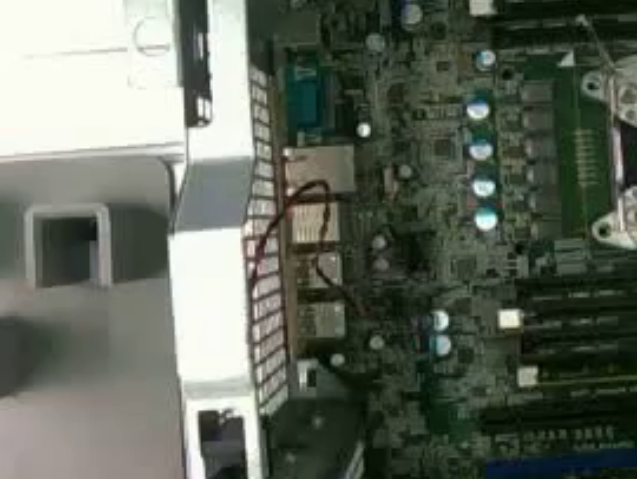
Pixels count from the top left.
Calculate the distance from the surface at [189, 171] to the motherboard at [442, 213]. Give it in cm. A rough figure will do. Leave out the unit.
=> 15
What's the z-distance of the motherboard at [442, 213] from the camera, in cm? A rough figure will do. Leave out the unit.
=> 35
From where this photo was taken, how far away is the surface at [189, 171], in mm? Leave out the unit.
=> 228
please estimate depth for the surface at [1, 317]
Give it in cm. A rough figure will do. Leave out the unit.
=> 39
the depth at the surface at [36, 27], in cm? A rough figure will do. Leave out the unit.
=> 40
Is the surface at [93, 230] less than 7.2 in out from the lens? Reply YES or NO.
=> NO
